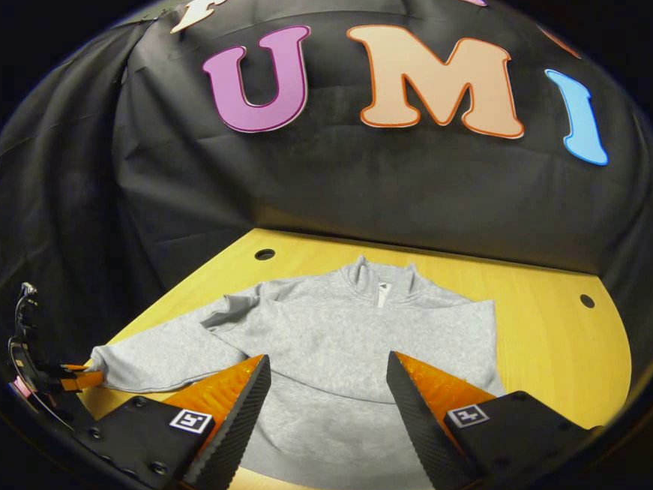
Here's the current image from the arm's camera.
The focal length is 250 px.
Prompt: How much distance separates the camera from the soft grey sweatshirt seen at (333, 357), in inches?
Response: 12.3

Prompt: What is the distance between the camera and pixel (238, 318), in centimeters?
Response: 39.3

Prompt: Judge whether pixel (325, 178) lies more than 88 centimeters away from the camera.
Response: No.

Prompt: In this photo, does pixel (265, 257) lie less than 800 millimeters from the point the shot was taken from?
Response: Yes.

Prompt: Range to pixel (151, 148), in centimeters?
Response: 48.5

